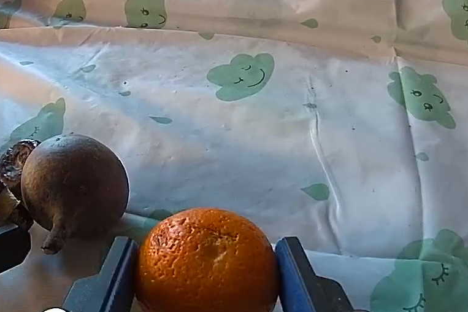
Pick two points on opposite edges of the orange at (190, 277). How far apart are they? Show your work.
True span ~ 4.2 cm
Edge pixels: (135, 277), (278, 277)
Span in the image = 278 - 135 = 143 px
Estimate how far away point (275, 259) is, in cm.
11.0
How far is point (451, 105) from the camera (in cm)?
21.1
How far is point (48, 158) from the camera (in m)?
0.150
